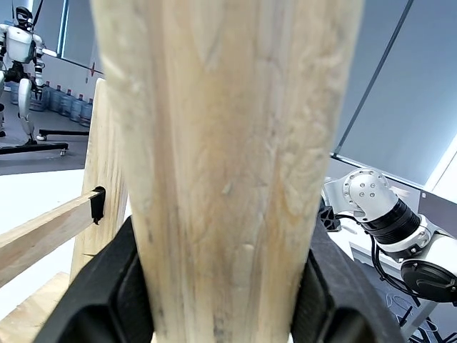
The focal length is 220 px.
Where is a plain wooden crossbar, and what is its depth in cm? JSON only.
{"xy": [31, 241], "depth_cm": 13.6}
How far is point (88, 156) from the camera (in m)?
0.195
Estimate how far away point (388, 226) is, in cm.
30.5
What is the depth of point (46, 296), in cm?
22.7
